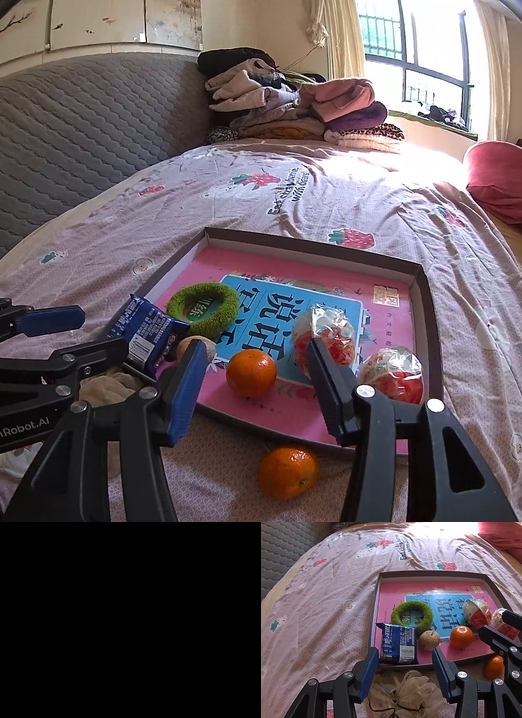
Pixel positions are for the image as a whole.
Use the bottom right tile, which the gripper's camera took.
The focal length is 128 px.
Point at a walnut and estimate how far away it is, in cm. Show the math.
Position in the image: (429, 640)
Edge pixels: (422, 648), (436, 631)
Size in pixels = √((436 − 422)² + (648 − 631)²) = 22 px
Physical size ≈ 3.3 cm
Depth = focal length × physical size ÷ size in pixels = 128 × 3.3 ÷ 22 = 19.2 cm
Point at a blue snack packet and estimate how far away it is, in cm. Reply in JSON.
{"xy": [398, 646], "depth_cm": 16.8}
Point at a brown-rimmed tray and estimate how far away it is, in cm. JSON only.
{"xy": [429, 573], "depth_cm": 30.7}
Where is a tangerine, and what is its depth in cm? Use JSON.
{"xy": [461, 636], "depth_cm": 18.6}
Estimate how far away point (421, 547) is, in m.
0.443
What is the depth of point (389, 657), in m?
0.157
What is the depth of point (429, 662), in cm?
19.0
